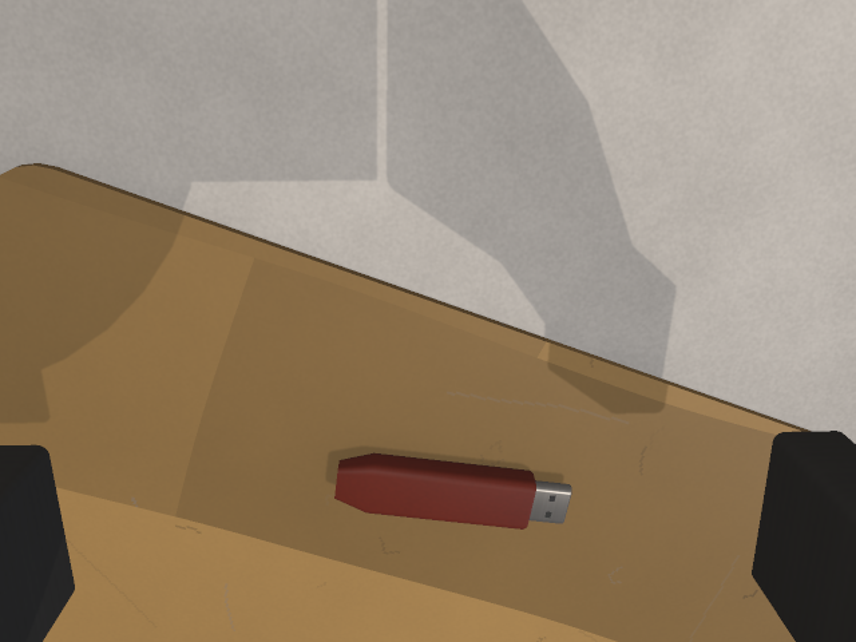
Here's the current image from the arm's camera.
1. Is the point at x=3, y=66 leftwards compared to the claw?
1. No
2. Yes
2. Yes
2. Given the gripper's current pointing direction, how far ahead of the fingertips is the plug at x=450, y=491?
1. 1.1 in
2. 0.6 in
1. 1.1 in
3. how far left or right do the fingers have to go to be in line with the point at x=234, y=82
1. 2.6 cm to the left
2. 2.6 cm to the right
1. 2.6 cm to the left
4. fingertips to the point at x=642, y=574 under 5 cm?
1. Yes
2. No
2. No
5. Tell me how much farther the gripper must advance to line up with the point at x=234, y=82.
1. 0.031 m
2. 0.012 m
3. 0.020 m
1. 0.031 m
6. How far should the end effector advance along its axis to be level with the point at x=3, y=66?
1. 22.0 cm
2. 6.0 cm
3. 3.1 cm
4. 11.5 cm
3. 3.1 cm
